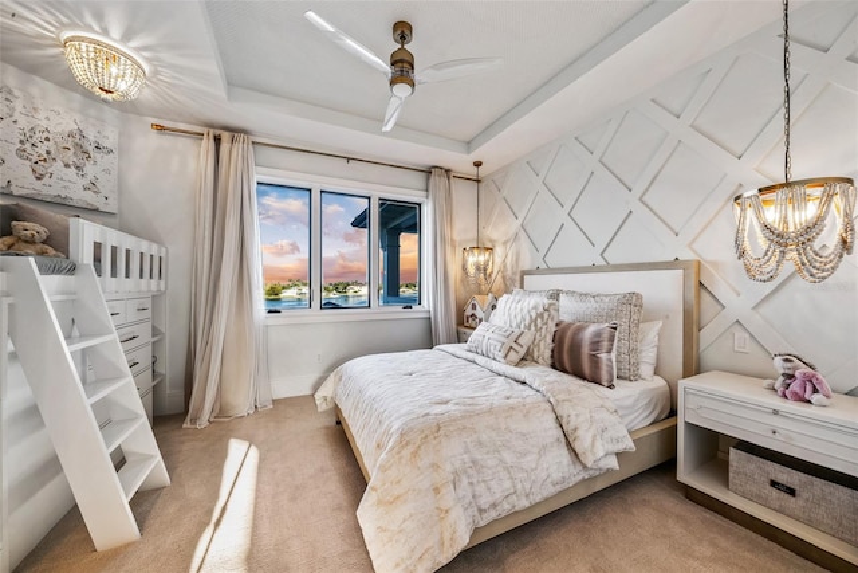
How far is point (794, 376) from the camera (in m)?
1.464
